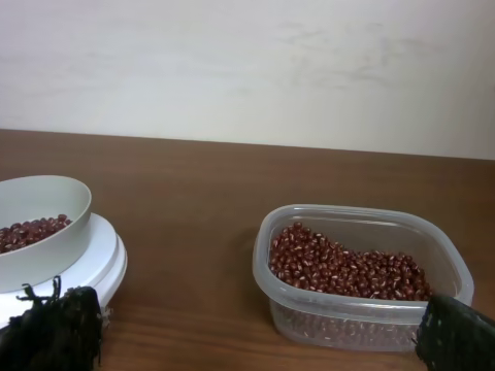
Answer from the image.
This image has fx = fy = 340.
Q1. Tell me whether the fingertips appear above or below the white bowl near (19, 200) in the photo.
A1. Below.

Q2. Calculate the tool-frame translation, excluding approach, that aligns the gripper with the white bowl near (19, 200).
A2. 239 millimetres left, 75 millimetres down.

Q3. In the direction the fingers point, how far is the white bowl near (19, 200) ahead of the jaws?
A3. 211 millimetres.

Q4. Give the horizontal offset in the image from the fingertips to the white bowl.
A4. 239 millimetres left.

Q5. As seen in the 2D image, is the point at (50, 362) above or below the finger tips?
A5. Below.

